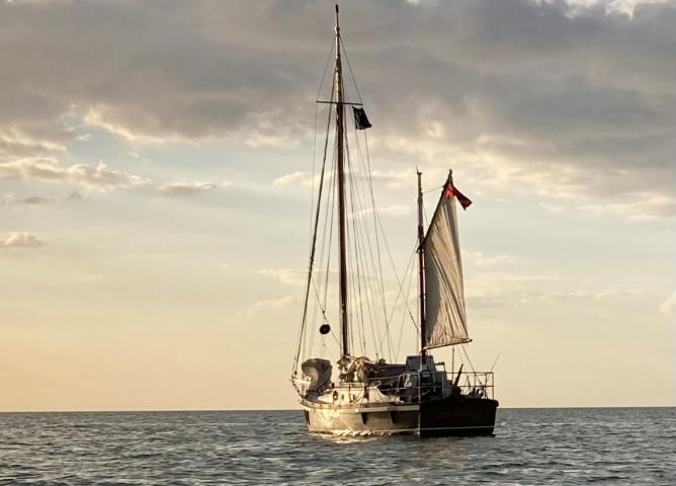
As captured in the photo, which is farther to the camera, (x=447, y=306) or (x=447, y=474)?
(x=447, y=306)

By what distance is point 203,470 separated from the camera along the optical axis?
204ft

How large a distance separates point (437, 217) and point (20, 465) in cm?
3249

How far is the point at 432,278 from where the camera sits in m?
77.6

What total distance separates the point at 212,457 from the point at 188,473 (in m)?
13.4

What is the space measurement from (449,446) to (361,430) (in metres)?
9.15

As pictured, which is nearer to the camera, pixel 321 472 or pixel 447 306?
pixel 321 472

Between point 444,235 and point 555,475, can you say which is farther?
point 444,235

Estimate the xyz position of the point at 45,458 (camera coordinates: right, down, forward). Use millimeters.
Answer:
(-20432, 14998, 76500)

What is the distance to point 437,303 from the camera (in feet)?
254

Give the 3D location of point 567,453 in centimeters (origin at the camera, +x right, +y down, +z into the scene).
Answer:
(1578, 1445, 7550)

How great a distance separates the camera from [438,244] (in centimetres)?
7762

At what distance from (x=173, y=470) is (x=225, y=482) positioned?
967 centimetres

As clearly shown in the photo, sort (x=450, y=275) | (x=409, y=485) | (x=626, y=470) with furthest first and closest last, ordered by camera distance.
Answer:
(x=450, y=275) > (x=626, y=470) > (x=409, y=485)

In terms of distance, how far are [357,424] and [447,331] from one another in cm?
912

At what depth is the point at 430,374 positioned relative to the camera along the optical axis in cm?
7369

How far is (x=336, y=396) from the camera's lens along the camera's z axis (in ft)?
256

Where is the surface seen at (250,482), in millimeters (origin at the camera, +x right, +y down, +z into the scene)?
(-4287, 11721, 53719)

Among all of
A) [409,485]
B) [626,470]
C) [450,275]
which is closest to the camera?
[409,485]

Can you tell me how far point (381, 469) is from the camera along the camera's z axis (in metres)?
56.5

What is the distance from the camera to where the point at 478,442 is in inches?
2825

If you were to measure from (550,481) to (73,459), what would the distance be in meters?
35.6

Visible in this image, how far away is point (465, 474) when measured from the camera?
5459 centimetres
